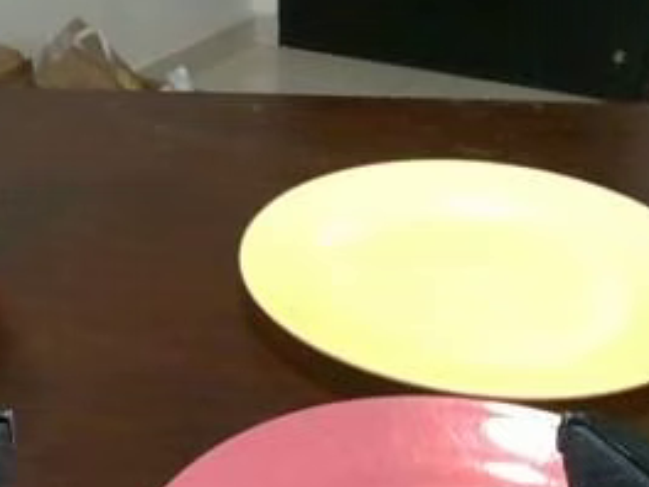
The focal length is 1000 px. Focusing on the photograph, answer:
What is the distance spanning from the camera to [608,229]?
0.499 m

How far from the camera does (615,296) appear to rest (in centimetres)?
45.6

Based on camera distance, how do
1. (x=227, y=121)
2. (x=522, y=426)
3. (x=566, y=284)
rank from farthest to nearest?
(x=227, y=121) > (x=566, y=284) > (x=522, y=426)

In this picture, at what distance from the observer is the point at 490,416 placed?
1.171ft

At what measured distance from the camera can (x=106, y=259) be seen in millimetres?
487

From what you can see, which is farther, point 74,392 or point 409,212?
point 409,212

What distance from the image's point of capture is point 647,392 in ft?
1.323

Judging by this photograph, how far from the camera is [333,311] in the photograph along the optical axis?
1.446 feet

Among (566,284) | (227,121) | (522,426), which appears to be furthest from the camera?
(227,121)

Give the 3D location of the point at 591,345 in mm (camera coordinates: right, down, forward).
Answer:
(107, 42, 424)

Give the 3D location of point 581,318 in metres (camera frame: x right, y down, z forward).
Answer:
(0.108, 0.033, 0.442)

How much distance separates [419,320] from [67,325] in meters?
0.155

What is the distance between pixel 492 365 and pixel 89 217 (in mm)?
232

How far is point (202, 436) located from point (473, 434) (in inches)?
3.76

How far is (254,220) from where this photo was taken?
0.487 m

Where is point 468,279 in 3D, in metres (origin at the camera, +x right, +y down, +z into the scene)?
(0.065, 0.017, 0.471)

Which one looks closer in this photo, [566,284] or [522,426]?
[522,426]

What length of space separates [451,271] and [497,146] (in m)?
0.178

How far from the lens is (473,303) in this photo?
1.489ft

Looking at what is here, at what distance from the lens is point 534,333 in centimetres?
43.2

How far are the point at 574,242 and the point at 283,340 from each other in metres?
0.158

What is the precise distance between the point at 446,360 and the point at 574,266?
10.0 cm
